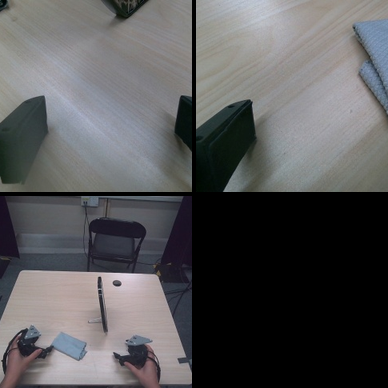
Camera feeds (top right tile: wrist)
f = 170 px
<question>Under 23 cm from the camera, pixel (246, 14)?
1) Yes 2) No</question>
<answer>1) Yes</answer>
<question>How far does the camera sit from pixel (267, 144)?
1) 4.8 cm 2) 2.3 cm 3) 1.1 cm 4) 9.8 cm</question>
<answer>4) 9.8 cm</answer>
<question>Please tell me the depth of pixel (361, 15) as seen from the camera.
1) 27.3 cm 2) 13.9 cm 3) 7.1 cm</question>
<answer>2) 13.9 cm</answer>
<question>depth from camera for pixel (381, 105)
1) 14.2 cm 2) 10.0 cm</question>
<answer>2) 10.0 cm</answer>
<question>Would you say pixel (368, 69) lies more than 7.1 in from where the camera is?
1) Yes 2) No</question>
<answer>2) No</answer>
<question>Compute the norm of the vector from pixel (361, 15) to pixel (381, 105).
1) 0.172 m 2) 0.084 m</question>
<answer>2) 0.084 m</answer>
